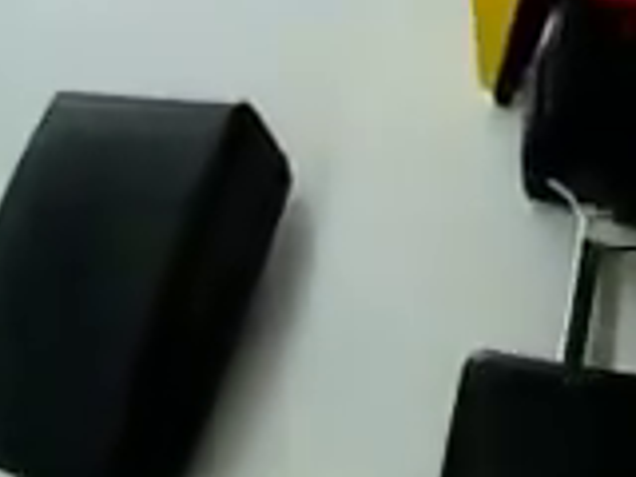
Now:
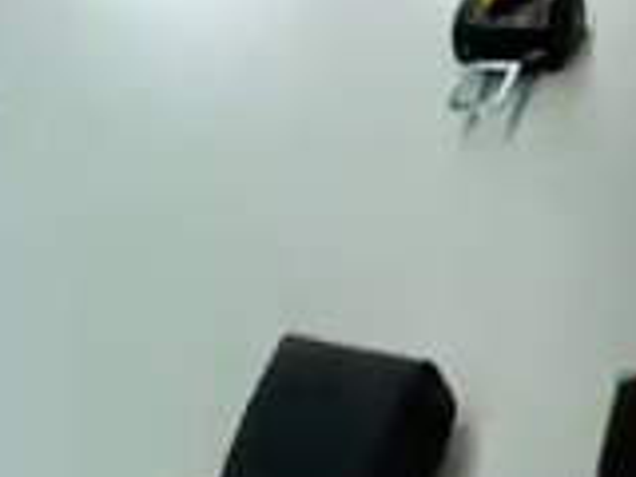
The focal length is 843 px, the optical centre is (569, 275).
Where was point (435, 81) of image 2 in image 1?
out of view
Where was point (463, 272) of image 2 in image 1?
[310, 10]
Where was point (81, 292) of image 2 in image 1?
out of view
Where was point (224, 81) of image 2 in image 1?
out of view
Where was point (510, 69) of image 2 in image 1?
out of view
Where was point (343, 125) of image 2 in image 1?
out of view
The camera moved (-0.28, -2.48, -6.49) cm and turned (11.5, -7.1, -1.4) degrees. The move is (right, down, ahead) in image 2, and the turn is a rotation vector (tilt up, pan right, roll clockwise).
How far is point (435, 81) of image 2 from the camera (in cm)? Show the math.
In image 1: out of view, so can't triangulate
Depth: about 34.6 cm
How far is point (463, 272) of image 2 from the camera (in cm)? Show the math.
In image 1: (310, 10)
Lens distortion: too large to triangulate
Depth: about 27.4 cm
